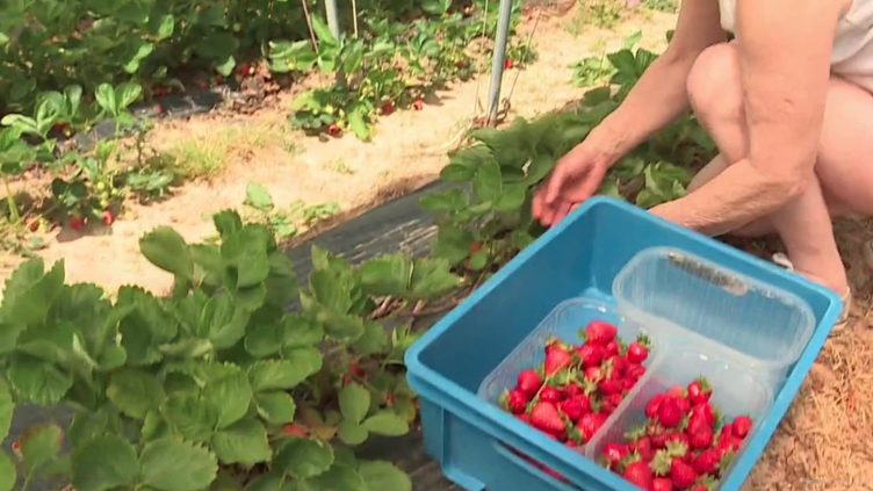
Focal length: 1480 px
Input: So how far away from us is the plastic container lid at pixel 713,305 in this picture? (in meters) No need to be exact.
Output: 1.36 meters or so.
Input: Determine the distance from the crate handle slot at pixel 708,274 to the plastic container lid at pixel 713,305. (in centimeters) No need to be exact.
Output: ~3 centimeters
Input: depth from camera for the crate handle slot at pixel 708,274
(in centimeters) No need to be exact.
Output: Close to 135 centimeters.
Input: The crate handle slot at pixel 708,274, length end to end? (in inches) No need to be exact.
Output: around 3 inches
